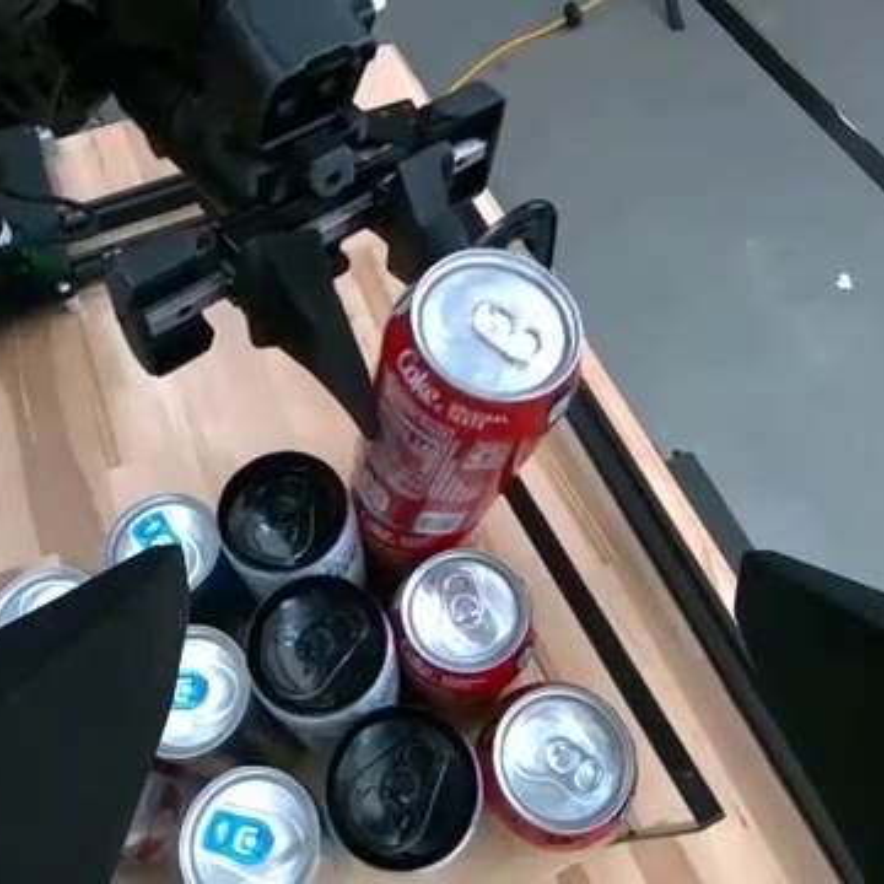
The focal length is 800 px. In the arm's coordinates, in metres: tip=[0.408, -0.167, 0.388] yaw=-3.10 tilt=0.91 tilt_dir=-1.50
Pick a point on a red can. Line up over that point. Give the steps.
Red can: pixel (460, 605)
Going straight down, the gripper lands at: (465, 789)
Gap right in the picture ≈ 0.001 m
Gap up in the picture ≈ 0.077 m
Picture right, in the arm's axes = (cos(yaw), sin(yaw)) = (cos(-3.10), sin(-3.10)) = (-0.999, -0.042)
Picture up, in the arm's axes = (-sin(yaw), cos(yaw)) = (0.042, -0.999)
Move = gap right * picture right + gap up * picture up = 0.001 * (-0.999, -0.042) + 0.077 * (0.042, -0.999) = (0.002, -0.077) m
Target = tip + move = (0.408, -0.167) + (0.002, -0.077) = (0.410, -0.244) m
Length of the move = sqrt(0.002^2 + (-0.077)^2) = 0.077 m
Lined up before the move (within 0.02 m)? 0.077 >= 0.02, so no
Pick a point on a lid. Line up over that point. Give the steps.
Lid: pixel (401, 769)
Going straight down, the gripper lands at: (465, 789)
Gap right in the picture ≈ -0.022 m
Gap up in the picture ≈ 0.007 m
Picture right, in the arm's axes = (cos(yaw), sin(yaw)) = (cos(-3.10), sin(-3.10)) = (-0.999, -0.042)
Picture up, in the arm's axes = (-sin(yaw), cos(yaw)) = (0.042, -0.999)
Move = gap right * picture right + gap up * picture up = -0.022 * (-0.999, -0.042) + 0.007 * (0.042, -0.999) = (0.022, -0.006) m
Target = tip + move = (0.408, -0.167) + (0.022, -0.006) = (0.430, -0.173) m
Length of the move = sqrt(0.022^2 + (-0.006)^2) = 0.023 m
Lined up before the move (within 0.02 m)? 0.023 >= 0.02, so no
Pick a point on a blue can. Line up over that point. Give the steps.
Blue can: pixel (165, 519)
Going straight down, the gripper lands at: (465, 789)
Gap right in the picture ≈ -0.127 m
Gap up in the picture ≈ 0.113 m
Picture right, in the arm's axes = (cos(yaw), sin(yaw)) = (cos(-3.10), sin(-3.10)) = (-0.999, -0.042)
Picture up, in the arm's axes = (-sin(yaw), cos(yaw)) = (0.042, -0.999)
Move = gap right * picture right + gap up * picture up = -0.127 * (-0.999, -0.042) + 0.113 * (0.042, -0.999) = (0.132, -0.108) m
Target = tip + move = (0.408, -0.167) + (0.132, -0.108) = (0.540, -0.275) m
Length of the move = sqrt(0.132^2 + (-0.108)^2) = 0.171 m
Lined up before the move (within 0.02 m)? 0.171 >= 0.02, so no
